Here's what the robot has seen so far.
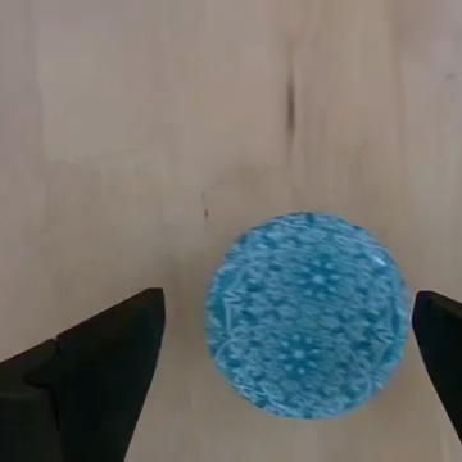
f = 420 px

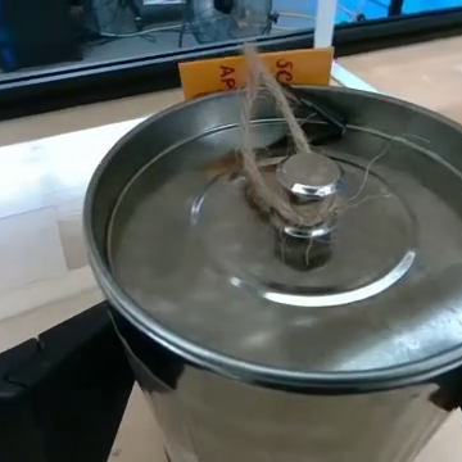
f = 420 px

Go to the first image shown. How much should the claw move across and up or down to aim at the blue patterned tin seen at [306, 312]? right: 0.7 cm; down: 1.1 cm
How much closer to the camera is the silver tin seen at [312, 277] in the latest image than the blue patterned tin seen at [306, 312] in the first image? 4.2 cm
